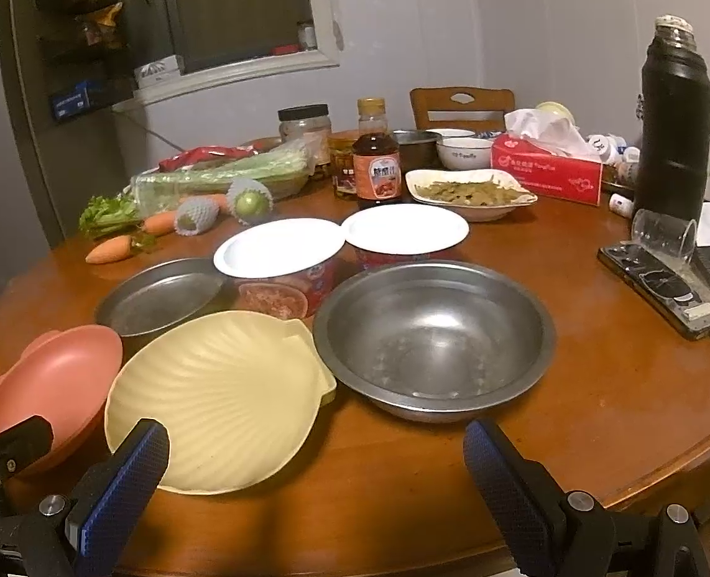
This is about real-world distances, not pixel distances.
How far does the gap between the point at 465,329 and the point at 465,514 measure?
14.1 cm

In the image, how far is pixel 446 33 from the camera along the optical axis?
1321 millimetres

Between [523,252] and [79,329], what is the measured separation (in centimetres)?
44.1

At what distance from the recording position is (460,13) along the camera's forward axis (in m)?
1.272

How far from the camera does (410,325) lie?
28.2cm

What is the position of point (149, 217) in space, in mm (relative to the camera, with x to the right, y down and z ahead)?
(-306, -112, 512)

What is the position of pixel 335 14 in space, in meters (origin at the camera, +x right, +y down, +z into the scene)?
(-0.049, -1.080, 1.229)

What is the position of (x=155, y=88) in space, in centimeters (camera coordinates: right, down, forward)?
(-76.9, -81.9, 123.3)

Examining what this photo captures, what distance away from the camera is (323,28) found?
1253 millimetres

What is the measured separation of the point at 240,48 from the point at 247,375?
1.498 meters

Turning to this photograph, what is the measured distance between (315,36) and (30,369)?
1.495m

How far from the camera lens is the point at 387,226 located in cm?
36.5

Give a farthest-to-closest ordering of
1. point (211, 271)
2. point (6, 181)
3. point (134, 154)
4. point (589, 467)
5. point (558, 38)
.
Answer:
point (134, 154) > point (558, 38) > point (6, 181) > point (211, 271) > point (589, 467)

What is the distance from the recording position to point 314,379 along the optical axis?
231 mm

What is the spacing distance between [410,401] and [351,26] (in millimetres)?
1545

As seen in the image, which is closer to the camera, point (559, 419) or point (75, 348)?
point (559, 419)

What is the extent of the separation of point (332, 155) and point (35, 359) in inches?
18.31

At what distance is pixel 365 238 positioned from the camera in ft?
1.120

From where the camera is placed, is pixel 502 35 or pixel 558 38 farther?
pixel 502 35

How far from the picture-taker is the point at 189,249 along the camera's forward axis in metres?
0.464

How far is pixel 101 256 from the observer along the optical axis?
45.2 centimetres

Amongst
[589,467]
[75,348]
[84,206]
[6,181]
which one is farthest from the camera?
[84,206]
